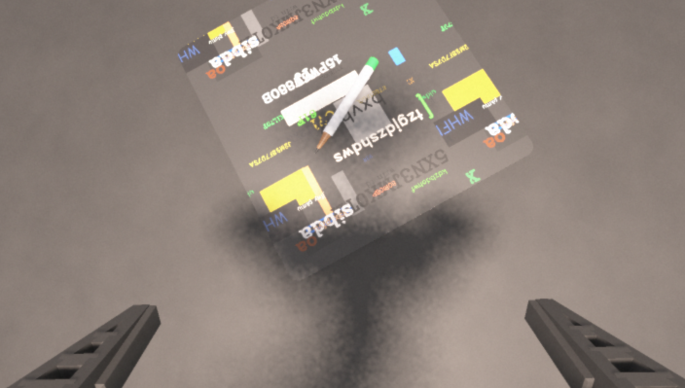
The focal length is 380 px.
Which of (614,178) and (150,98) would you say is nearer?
(614,178)

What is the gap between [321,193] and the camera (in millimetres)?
364

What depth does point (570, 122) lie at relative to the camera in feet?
1.19

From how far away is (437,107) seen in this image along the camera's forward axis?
373mm

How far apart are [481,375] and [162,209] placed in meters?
0.33

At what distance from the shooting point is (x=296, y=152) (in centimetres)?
37.3

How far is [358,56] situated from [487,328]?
28.1 centimetres

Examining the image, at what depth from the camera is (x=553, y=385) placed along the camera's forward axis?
12.66 inches

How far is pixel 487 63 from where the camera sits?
379mm

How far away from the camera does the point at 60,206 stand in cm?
37.9

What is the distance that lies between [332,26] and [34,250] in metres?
0.37

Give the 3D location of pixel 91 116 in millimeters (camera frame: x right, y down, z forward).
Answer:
(-259, -80, 396)

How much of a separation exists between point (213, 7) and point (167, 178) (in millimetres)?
188

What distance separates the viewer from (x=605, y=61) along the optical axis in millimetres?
372

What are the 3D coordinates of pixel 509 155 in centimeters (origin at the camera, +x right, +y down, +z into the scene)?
(15.3, -3.6, 36.0)

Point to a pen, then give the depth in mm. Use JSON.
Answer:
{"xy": [347, 101], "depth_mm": 369}
